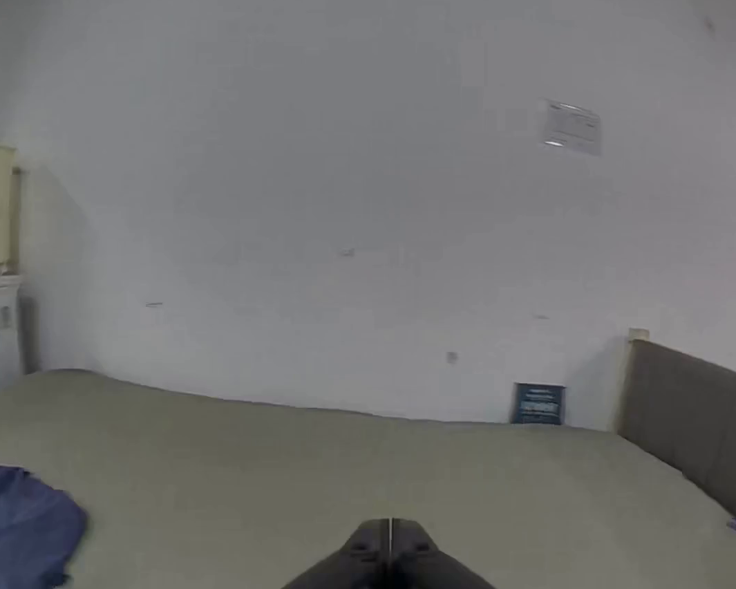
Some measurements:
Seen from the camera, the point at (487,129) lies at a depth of 112 cm.
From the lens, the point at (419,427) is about 108 cm away.
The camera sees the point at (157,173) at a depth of 119 cm.
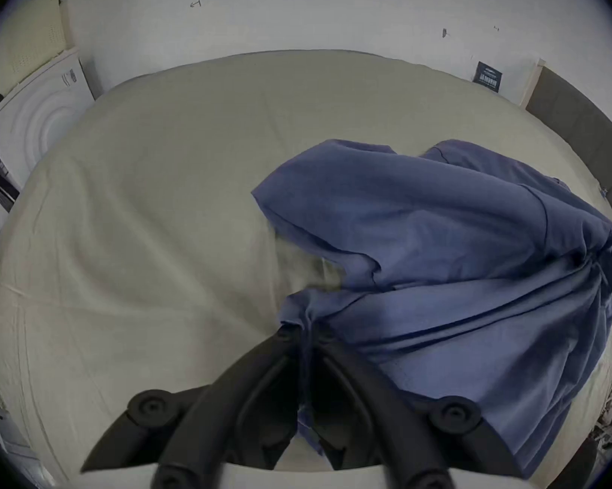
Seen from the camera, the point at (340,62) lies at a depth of 41 cm.
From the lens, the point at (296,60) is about 41 cm away.
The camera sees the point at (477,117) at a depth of 29 cm.
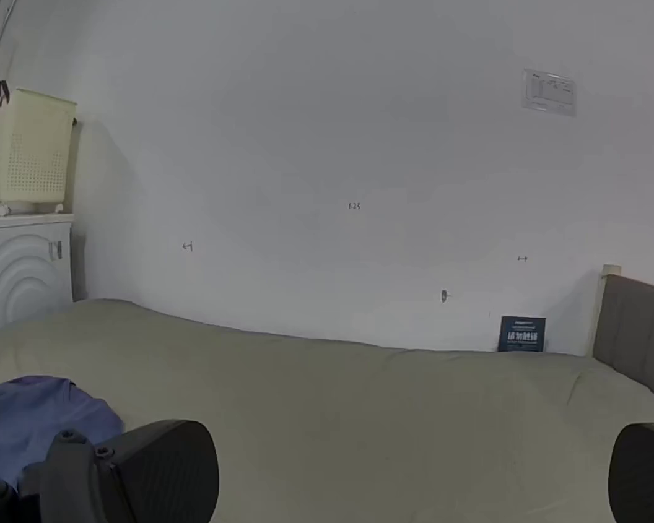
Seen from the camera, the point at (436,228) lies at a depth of 115 cm.
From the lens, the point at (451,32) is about 105 cm away.
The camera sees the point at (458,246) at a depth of 114 cm.
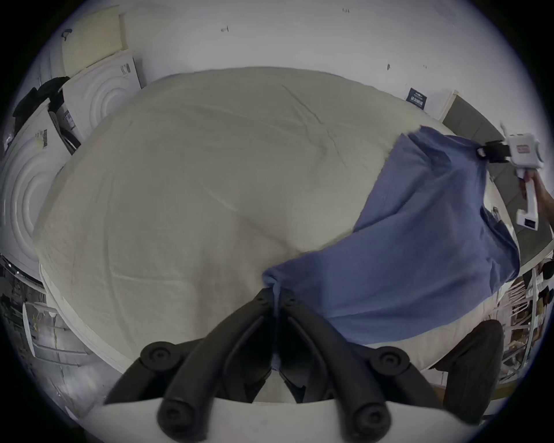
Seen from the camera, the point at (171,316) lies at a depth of 11 cm.
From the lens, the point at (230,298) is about 12 cm away.
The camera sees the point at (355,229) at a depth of 15 cm.
